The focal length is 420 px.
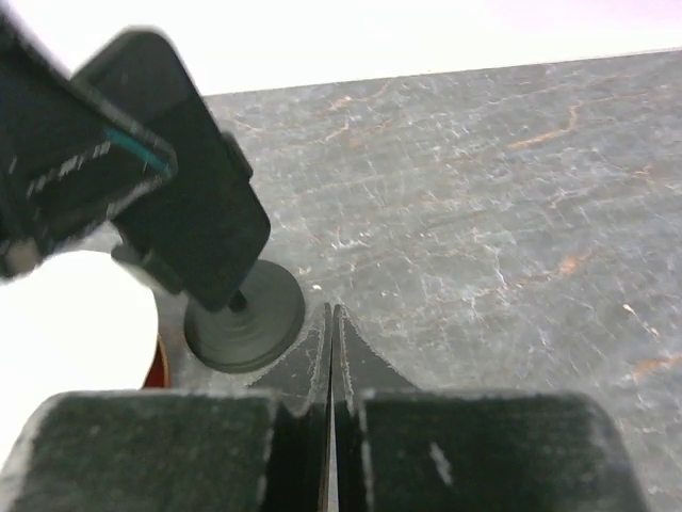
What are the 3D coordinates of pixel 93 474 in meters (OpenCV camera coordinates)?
(-0.018, 0.016, 0.031)

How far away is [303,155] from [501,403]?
506 millimetres

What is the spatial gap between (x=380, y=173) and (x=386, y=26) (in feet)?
0.794

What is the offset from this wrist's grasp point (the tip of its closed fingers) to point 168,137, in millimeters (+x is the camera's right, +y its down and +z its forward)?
(-78, -77, 46)

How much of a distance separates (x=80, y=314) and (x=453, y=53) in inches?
22.34

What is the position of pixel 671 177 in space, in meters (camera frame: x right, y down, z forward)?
(0.335, -0.080, 0.415)

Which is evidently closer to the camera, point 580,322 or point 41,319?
point 580,322

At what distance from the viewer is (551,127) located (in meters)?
0.484

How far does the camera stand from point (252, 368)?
356mm

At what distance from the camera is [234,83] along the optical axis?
64.3cm

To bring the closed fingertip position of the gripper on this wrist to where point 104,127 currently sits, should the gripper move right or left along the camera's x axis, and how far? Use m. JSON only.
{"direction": "left", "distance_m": 0.086}

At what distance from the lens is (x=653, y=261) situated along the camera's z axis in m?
0.363

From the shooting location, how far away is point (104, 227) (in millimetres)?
489

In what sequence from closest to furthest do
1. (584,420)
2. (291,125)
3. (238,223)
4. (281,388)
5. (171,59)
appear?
(584,420)
(281,388)
(171,59)
(238,223)
(291,125)

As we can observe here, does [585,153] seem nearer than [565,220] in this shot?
No

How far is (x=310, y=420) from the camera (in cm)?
4.4

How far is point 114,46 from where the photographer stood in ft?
0.553

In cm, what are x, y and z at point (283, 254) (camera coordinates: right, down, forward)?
(-5.7, -0.3, 42.8)

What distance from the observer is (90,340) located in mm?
361

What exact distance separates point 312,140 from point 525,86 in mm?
285

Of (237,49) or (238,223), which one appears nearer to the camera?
(238,223)

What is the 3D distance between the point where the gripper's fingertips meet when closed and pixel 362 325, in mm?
223

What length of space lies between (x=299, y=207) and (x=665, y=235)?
0.355 m

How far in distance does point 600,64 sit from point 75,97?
624 millimetres

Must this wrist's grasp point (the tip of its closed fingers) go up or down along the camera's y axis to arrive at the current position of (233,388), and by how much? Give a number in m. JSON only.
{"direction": "down", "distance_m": 0.090}

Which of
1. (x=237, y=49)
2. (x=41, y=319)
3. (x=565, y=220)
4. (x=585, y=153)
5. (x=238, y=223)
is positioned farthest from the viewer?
(x=237, y=49)

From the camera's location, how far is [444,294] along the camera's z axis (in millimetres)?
374
